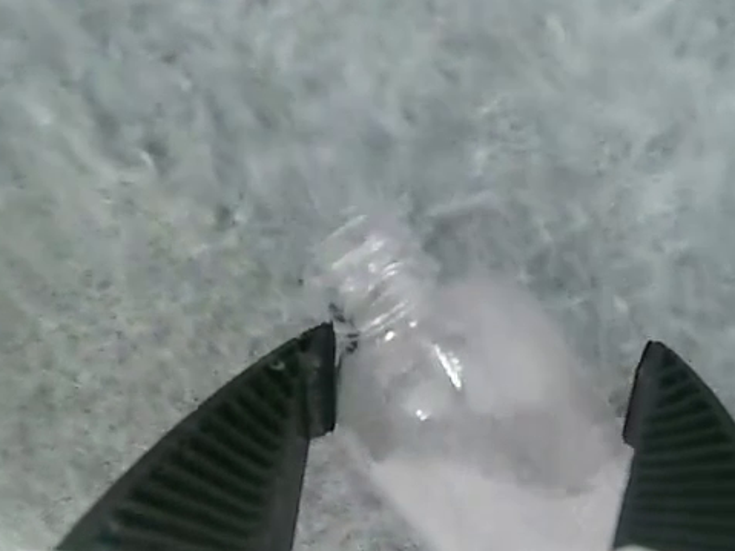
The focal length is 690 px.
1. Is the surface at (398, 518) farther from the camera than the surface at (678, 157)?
Yes.
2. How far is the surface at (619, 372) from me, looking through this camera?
Around 137mm.
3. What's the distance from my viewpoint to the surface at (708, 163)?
Around 118mm.
